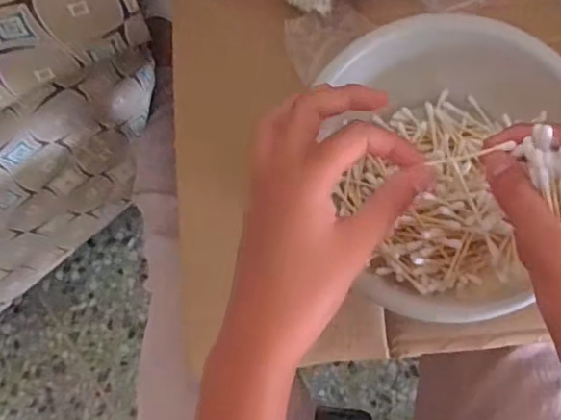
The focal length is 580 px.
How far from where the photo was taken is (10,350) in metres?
0.89

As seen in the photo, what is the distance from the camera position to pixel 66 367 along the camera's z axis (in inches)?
34.33

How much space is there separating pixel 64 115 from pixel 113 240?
325mm

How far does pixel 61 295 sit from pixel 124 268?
98 millimetres

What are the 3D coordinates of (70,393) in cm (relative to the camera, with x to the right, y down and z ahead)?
(-28.9, 25.7, 86.3)

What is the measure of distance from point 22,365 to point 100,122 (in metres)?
0.42

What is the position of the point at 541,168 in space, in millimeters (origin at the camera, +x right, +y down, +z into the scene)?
(123, -20, 261)

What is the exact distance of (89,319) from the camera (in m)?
0.89

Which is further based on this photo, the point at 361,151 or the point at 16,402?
the point at 16,402

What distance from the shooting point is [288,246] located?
0.937 feet

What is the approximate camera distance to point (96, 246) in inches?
36.10

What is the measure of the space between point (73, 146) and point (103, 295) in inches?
11.88

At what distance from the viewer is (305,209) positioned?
0.29 meters

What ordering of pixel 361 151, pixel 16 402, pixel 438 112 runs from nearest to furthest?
1. pixel 361 151
2. pixel 438 112
3. pixel 16 402

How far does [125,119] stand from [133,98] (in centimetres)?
3.0

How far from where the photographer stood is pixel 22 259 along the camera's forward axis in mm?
779

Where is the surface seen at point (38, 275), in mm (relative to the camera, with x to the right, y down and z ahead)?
(-322, 87, 833)

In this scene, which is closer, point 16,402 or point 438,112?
point 438,112

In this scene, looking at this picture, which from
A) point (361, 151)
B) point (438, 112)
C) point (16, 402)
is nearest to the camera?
point (361, 151)

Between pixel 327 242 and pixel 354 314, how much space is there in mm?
153

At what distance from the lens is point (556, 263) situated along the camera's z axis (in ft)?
0.85

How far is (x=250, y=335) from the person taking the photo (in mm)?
287
